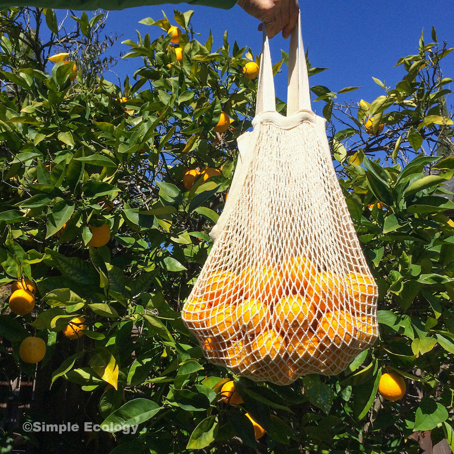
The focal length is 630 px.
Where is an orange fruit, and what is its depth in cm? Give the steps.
Position in the image: (361, 292)
Endpoints: (357, 273), (364, 311)
Size in the image = sqrt((364 - 357)^2 + (311 - 273)^2) = 39 px
Real size ≈ 6.6 cm
Depth = focal length * real size / size in the image = 630 * 6.6 / 39 = 106.6 cm
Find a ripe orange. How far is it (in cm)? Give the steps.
Position in the image: (295, 313)
Endpoints: (274, 315), (316, 311)
Size in the image = sqrt((316 - 274)^2 + (315 - 311)^2) = 42 px
Real size ≈ 6.8 cm
Depth = focal length * real size / size in the image = 630 * 6.8 / 42 = 102.0 cm
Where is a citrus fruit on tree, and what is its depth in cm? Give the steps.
Position in the image: (392, 386)
Endpoints: (383, 373), (400, 398)
Size in the image = sqrt((400 - 383)^2 + (398 - 373)^2) = 30 px
Real size ≈ 6.0 cm
Depth = focal length * real size / size in the image = 630 * 6.0 / 30 = 126.0 cm
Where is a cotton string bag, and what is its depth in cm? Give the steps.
Position in the image: (283, 251)
Endpoints: (283, 382), (299, 25)
Size in the image = sqrt((299 - 283)^2 + (382 - 25)^2) = 357 px
Real size ≈ 62.0 cm
Depth = focal length * real size / size in the image = 630 * 62.0 / 357 = 109.4 cm
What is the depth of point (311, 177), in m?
1.132
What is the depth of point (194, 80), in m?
1.653
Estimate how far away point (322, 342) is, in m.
1.007
